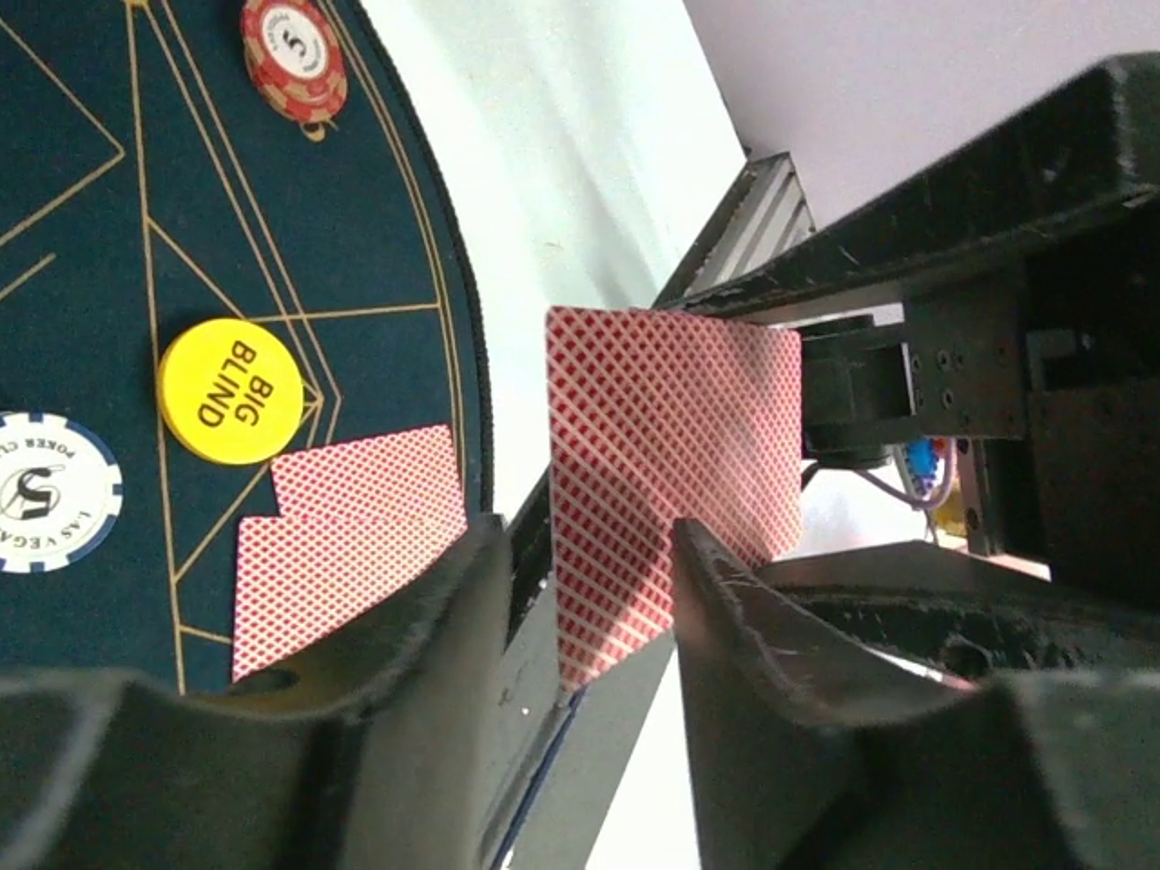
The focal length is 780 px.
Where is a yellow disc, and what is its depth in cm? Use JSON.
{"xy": [231, 381], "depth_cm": 26.5}
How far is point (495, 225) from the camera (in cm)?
39.3
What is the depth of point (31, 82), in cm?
23.0
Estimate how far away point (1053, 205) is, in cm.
12.7
